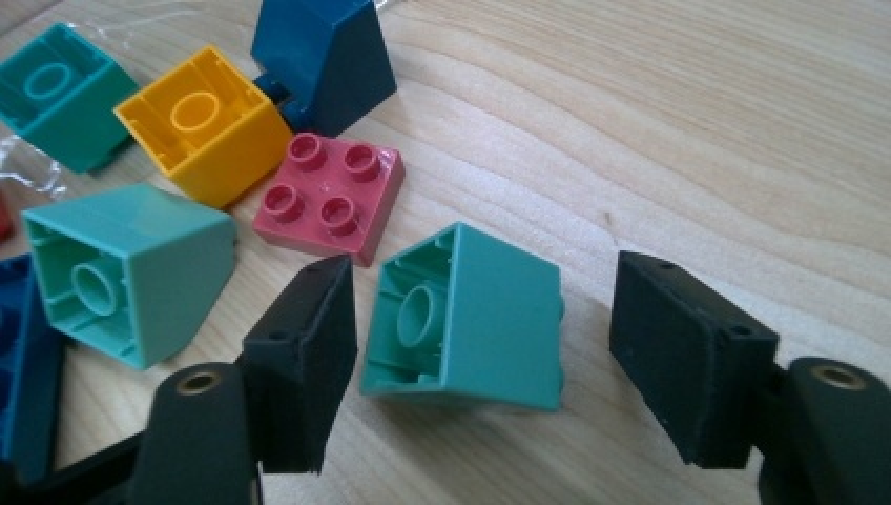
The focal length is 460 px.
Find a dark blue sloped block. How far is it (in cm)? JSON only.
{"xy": [320, 57], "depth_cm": 11.8}
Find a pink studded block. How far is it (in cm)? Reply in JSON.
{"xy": [330, 198], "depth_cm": 11.3}
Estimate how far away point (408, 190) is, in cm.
12.8
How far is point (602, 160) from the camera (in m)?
0.12
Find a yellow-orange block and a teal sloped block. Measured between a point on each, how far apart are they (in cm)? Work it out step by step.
Yellow-orange block: pixel (200, 127), depth ~ 11.5 cm
Teal sloped block: pixel (469, 316), depth ~ 8.0 cm
Difference across the image ~ 7.9 cm
Depth difference = 11.5 - 8.0 = 3.5 cm
Straight-line distance = sqrt(difference across the image**2 + depth difference**2) = sqrt(7.9**2 + 3.5**2) = 8.6 cm
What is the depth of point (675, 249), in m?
0.11
